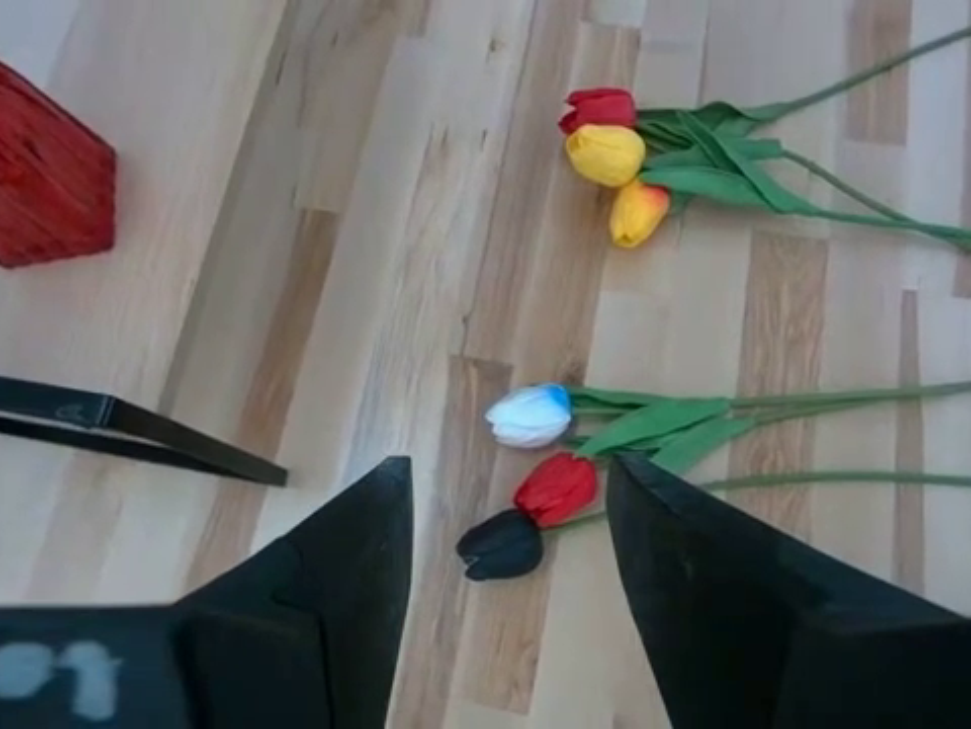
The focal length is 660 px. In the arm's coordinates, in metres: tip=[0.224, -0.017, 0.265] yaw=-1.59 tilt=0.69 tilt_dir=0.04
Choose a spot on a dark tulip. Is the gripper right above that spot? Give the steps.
Dark tulip: at (500, 547)
Spot straight below the gripper: (503, 565)
Gap right in the picture ≈ -0.001 m
Gap up in the picture ≈ 0.009 m
Picture right, in the arm's axes = (cos(yaw), sin(yaw)) = (cos(-1.59), sin(-1.59)) = (-0.019, -1.000)
Picture up, in the arm's axes = (-sin(yaw), cos(yaw)) = (1.000, -0.019)
Move = gap right * picture right + gap up * picture up = -0.001 * (-0.019, -1.000) + 0.009 * (1.000, -0.019) = (0.009, 0.001) m
New position = tip + move = (0.224, -0.017) + (0.009, 0.001) = (0.233, -0.016) m
Length of the move = sqrt(0.009^2 + 0.001^2) = 0.009 m
Lined up (within 0.02 m)? 0.009 < 0.02, so yes
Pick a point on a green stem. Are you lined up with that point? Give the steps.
Green stem: at (850, 476)
Spot straight below the gripper: (503, 565)
Gap right in the picture ≈ 0.197 m
Gap up in the picture ≈ 0.048 m
Picture right, in the arm's axes = (cos(yaw), sin(yaw)) = (cos(-1.59), sin(-1.59)) = (-0.019, -1.000)
Picture up, in the arm's axes = (-sin(yaw), cos(yaw)) = (1.000, -0.019)
Move = gap right * picture right + gap up * picture up = 0.197 * (-0.019, -1.000) + 0.048 * (1.000, -0.019) = (0.044, -0.198) m
New position = tip + move = (0.224, -0.017) + (0.044, -0.198) = (0.268, -0.215) m
Length of the move = sqrt(0.044^2 + (-0.198)^2) = 0.203 m
Lined up (within 0.02 m)? 0.203 >= 0.02, so no
